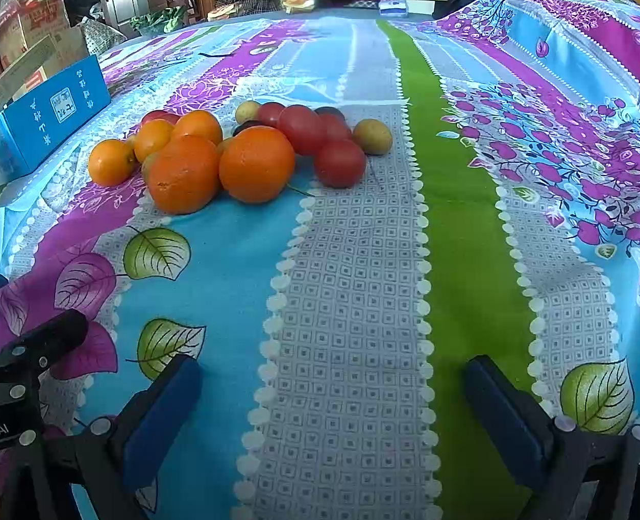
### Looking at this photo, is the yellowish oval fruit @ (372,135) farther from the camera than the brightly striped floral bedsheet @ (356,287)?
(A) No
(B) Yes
(B)

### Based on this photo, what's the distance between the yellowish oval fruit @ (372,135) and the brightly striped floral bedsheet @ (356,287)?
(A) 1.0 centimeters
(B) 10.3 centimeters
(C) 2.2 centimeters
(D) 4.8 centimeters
(B)

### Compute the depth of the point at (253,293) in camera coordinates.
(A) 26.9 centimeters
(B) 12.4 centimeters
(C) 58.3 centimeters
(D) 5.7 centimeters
(B)

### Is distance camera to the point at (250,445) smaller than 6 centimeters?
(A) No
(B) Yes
(A)

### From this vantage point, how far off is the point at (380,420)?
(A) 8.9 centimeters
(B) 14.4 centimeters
(A)

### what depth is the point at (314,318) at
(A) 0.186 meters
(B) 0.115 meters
(B)

